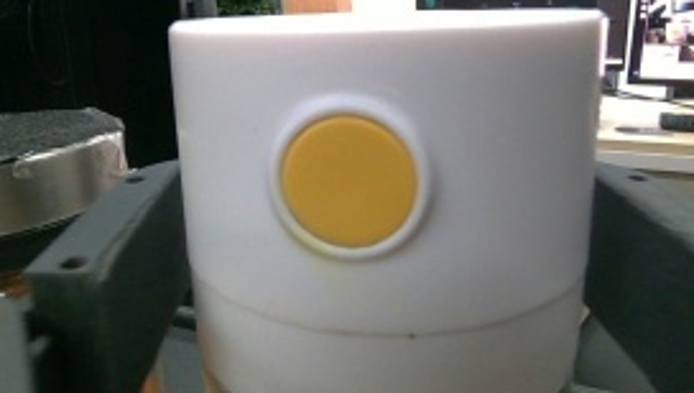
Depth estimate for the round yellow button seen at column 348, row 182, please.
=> Roughly 6.1 centimeters from the viewpoint.
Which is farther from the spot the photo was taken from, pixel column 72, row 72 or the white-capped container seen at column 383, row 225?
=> Pixel column 72, row 72, by depth.
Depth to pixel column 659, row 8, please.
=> The depth is 145.9 centimeters.
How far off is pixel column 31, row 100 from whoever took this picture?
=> Estimated at 137.6 centimeters.
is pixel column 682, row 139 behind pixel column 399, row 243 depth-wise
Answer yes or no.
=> Yes
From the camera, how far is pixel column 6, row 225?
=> Approximately 11.9 centimeters.
